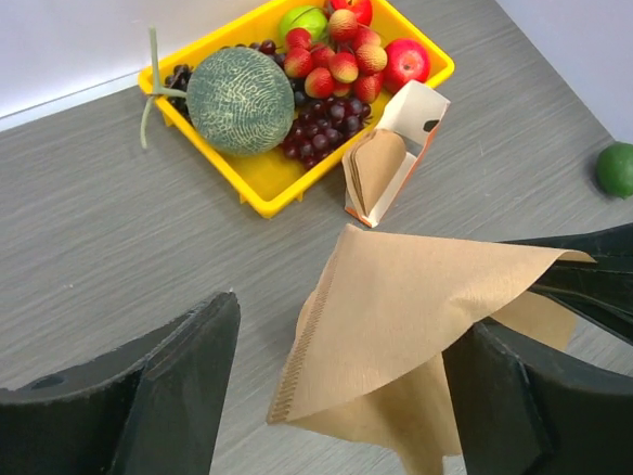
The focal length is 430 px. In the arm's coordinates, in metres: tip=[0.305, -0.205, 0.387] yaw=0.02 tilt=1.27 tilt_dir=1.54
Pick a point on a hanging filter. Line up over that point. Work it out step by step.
Hanging filter: pixel (411, 303)
Spot straight below the gripper: (337, 302)
Error right in the image ≈ 0.020 m
Error up in the image ≈ -0.004 m
Image right, in the arm's axes = (cos(yaw), sin(yaw)) = (cos(0.02), sin(0.02)) = (1.000, 0.020)
Image up, in the arm's axes = (-sin(yaw), cos(yaw)) = (-0.020, 1.000)
Move = error right × image right + error up × image up = 0.020 × (1.000, 0.020) + (-0.004) × (-0.020, 1.000) = (0.020, -0.004) m
Goal = tip + move = (0.305, -0.205) + (0.020, -0.004) = (0.325, -0.209) m
Length of the move = √(0.020² + (-0.004)²) = 0.02040 m
Lined up before moving (within 0.02 m)? 0.02040 ≥ 0.02, so no
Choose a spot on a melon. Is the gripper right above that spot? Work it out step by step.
Melon: pixel (240, 100)
Spot straight below the gripper: (337, 302)
Error right in the image ≈ -0.069 m
Error up in the image ≈ 0.273 m
Image right, in the arm's axes = (cos(yaw), sin(yaw)) = (cos(0.02), sin(0.02)) = (1.000, 0.020)
Image up, in the arm's axes = (-sin(yaw), cos(yaw)) = (-0.020, 1.000)
Move = error right × image right + error up × image up = -0.069 × (1.000, 0.020) + 0.273 × (-0.020, 1.000) = (-0.074, 0.272) m
Goal = tip + move = (0.305, -0.205) + (-0.074, 0.272) = (0.231, 0.067) m
Length of the move = √((-0.074)² + 0.272²) = 0.282 m
Lined up (within 0.02 m)? 0.282 ≥ 0.02, so no
